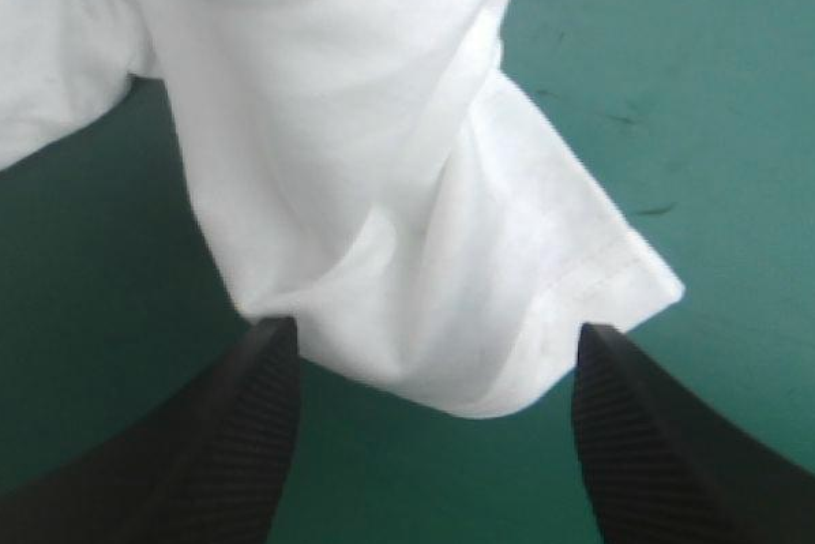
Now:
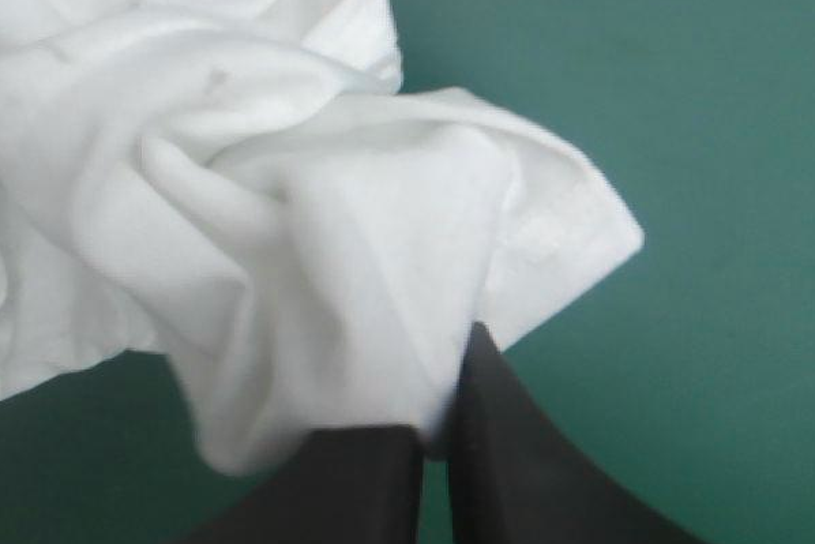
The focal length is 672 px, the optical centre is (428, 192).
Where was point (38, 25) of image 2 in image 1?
out of view
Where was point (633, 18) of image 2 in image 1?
out of view
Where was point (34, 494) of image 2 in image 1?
[21, 308]
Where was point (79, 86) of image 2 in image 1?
out of view
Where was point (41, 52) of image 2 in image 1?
out of view
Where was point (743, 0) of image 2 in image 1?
out of view
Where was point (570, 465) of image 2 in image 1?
on the gripper
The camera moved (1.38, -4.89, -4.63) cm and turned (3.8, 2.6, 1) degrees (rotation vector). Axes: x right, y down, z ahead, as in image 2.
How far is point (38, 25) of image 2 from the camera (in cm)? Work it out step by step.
Same point in image 1: out of view, so can't triangulate
Estimated depth: about 13.8 cm
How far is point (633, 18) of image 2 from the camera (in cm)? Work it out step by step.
Same point in image 1: out of view, so can't triangulate
Estimated depth: about 17.4 cm
